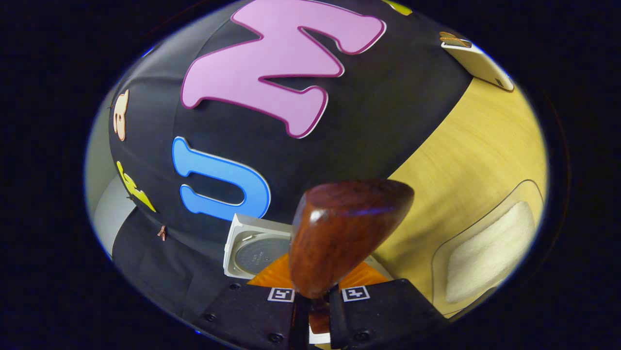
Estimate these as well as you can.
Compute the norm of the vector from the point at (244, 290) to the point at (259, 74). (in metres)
Approx. 0.310 m.
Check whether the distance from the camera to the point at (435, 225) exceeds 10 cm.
Yes.
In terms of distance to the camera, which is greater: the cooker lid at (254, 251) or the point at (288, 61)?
The cooker lid at (254, 251).
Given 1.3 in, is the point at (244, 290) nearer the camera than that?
No.
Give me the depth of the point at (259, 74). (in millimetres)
Approx. 196 mm.
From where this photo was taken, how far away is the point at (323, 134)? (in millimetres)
Approx. 305 mm.
